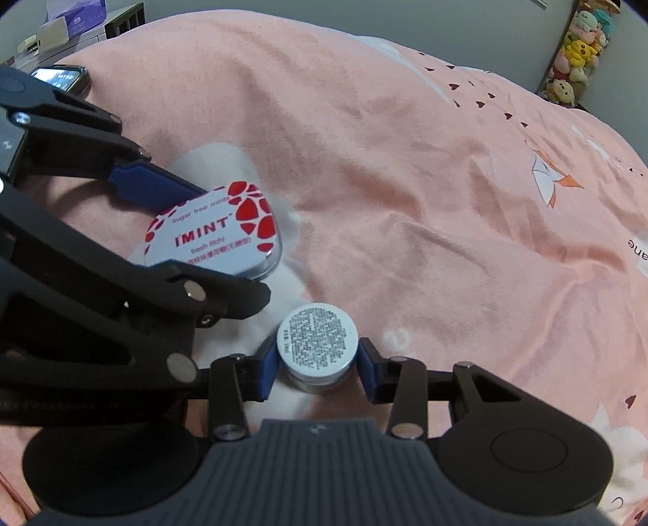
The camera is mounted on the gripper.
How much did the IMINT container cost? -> The photo doesn't show what the IMINT container cost, so I can't tell.
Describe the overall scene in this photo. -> Black gripper parts with blue pads reach in over a rumpled pink fabric printed with small designs. A small round container with a printed white top sits between two of the pads, and a red and white IMINT container lies nearby. A phone-like device, a purple item and a narrow case of colourful figures can be seen toward the back.
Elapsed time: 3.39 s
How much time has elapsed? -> 3.39 s
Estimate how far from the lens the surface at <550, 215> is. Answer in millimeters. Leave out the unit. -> 227
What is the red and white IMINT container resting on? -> Pink patterned fabric
